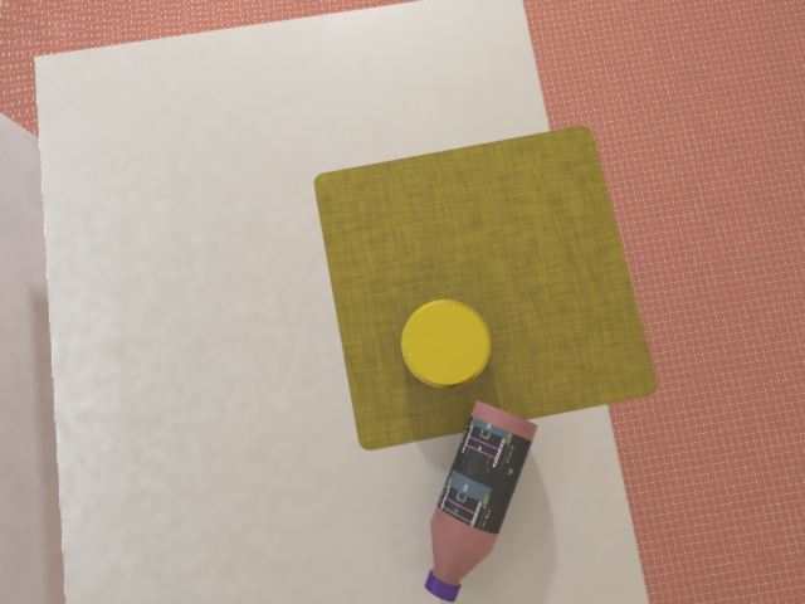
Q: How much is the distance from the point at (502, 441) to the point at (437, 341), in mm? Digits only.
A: 107
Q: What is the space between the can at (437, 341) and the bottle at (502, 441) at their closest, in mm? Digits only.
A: 18
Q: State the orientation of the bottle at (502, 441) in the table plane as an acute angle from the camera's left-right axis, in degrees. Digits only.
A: 68
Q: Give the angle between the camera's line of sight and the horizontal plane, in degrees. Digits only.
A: 81
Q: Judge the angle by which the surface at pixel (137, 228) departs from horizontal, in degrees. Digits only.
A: 0
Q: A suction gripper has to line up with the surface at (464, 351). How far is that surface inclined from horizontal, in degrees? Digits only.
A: 0
